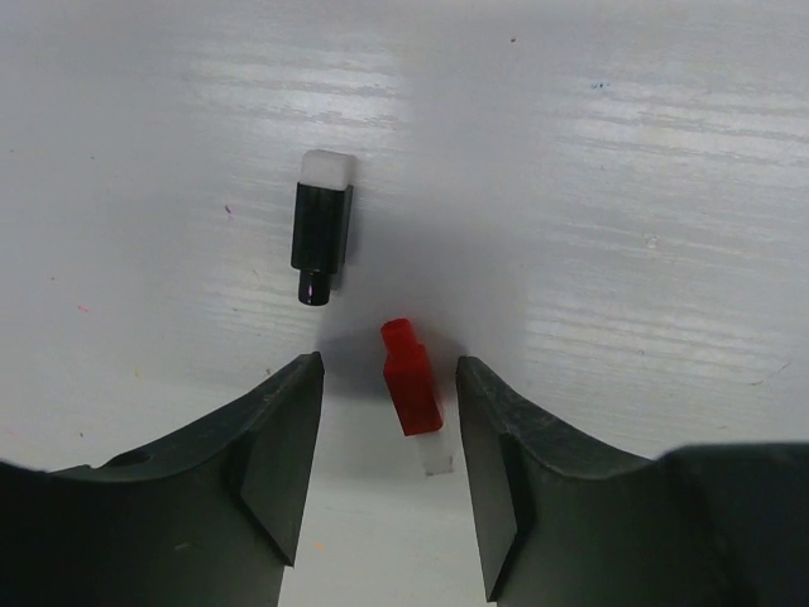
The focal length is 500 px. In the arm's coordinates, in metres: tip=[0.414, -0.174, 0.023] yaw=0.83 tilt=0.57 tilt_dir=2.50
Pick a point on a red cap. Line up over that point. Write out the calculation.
Red cap: pixel (408, 373)
Spot straight below the gripper: (388, 364)
Gap right in the picture ≈ 0.006 m
Gap up in the picture ≈ 0.000 m
Picture right, in the arm's axes = (cos(yaw), sin(yaw)) = (cos(0.83), sin(0.83)) = (0.675, 0.738)
Picture up, in the arm's axes = (-sin(yaw), cos(yaw)) = (-0.738, 0.675)
Move = gap right × picture right + gap up × picture up = 0.006 × (0.675, 0.738) + 0.000 × (-0.738, 0.675) = (0.004, 0.004) m
Target = tip + move = (0.414, -0.174) + (0.004, 0.004) = (0.418, -0.170) m
Distance to move = √(0.004² + 0.004²) = 0.006 m
Lined up already (within 0.02 m)? 0.006 < 0.02, so yes
